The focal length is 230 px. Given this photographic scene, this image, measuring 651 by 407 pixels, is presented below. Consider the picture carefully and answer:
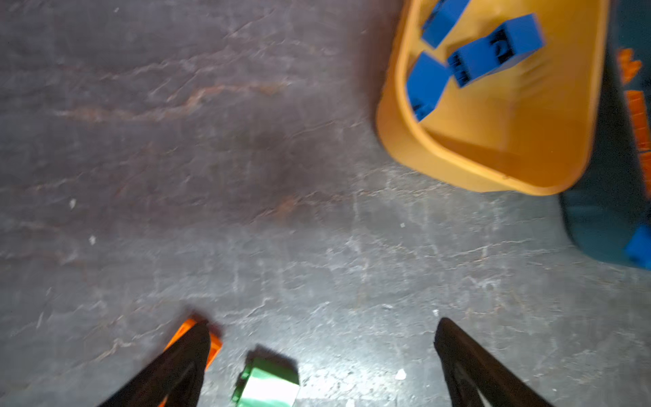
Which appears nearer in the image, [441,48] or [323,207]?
[323,207]

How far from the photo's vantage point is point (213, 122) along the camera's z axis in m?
0.193

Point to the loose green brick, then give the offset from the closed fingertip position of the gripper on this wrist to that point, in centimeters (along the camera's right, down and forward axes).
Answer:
[270,383], offset (-3.8, 7.2, 7.2)

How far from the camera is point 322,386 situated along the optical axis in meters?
0.187

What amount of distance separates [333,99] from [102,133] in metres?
0.188

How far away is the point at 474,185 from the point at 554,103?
103 millimetres

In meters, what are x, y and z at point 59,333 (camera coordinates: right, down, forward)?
(-0.185, 0.086, 0.160)

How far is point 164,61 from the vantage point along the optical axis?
19.1cm

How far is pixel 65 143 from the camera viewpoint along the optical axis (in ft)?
0.565

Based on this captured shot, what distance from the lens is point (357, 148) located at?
0.213 metres

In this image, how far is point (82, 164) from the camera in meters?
0.173

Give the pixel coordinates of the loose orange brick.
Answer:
(213, 347)

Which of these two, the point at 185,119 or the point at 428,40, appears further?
the point at 428,40

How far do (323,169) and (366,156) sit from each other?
43mm

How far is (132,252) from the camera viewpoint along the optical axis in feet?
0.565

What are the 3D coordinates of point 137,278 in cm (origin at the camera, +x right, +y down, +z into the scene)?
(-13.9, 5.4, 17.1)

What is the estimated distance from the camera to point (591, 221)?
0.716 feet

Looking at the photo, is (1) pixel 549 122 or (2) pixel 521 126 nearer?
(1) pixel 549 122

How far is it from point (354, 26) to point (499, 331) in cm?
30.9
